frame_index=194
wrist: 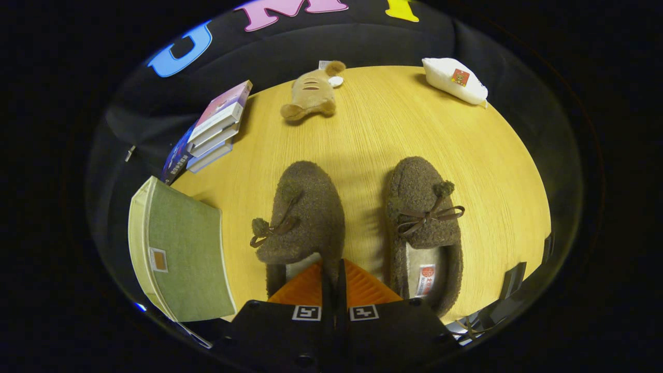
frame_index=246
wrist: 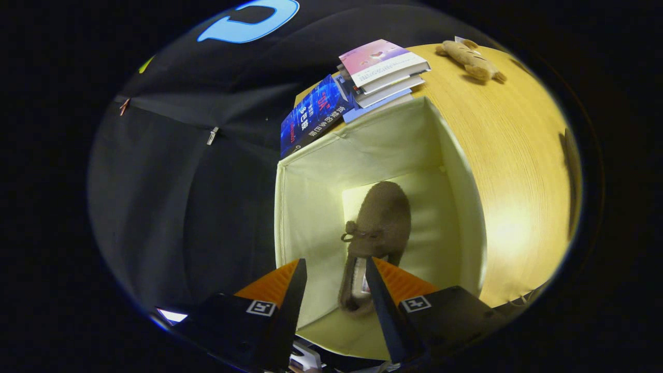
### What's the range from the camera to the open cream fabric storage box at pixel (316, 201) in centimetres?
27.0 cm.

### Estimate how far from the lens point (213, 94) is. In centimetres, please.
51.3 cm.

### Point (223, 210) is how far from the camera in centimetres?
65.0 cm.

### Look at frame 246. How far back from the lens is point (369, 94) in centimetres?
27.9 cm.

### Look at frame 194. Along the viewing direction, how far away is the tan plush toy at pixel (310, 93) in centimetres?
30.3 cm.

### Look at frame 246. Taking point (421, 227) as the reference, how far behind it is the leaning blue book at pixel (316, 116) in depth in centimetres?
13.5 cm.

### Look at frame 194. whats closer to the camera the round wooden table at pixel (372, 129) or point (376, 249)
Point (376, 249).

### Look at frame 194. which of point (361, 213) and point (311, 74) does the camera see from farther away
Point (311, 74).

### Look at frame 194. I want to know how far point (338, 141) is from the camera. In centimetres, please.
30.7 cm.

